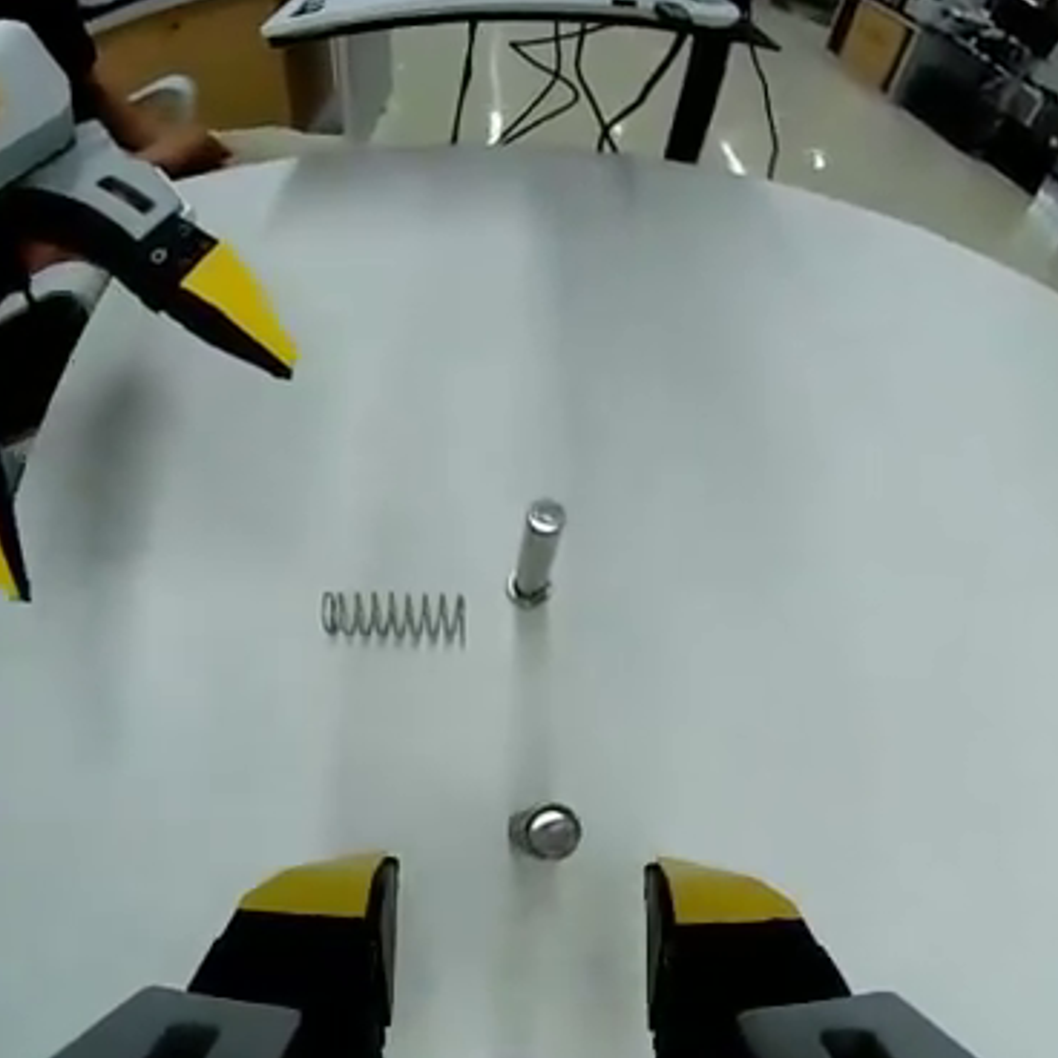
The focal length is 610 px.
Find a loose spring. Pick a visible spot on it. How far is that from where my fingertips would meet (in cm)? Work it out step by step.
Where the fingertips would meet: at (526, 882), depth ≈ 12.5 cm
Loose spring: at (398, 616), depth ≈ 22.5 cm
Forward = object depth - fingertip depth = 22.5 - 12.5 = 10.0 cm
Right of the fingertips ≈ -4.5 cm
Down from the fingertips ≈ -5.7 cm
Total distance = √(forward² + right² + down²) = √(10.0² + (-4.5)² + (-5.7)²) = 12.4 cm
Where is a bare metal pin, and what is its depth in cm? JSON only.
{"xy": [539, 553], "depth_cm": 19.2}
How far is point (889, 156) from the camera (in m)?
2.035
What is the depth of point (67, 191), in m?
0.124
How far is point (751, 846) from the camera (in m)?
0.201
